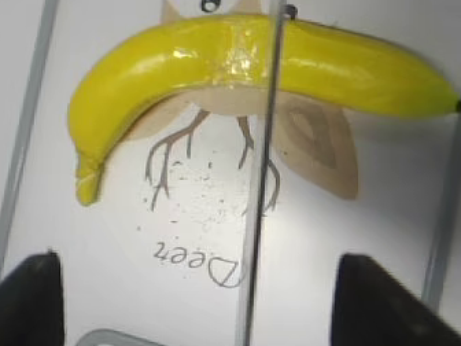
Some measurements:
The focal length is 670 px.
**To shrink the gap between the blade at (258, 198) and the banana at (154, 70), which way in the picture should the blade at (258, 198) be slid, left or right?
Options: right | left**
left

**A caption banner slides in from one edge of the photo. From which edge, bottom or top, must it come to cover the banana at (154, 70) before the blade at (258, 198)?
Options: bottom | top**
top

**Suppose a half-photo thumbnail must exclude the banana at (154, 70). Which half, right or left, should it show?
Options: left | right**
right

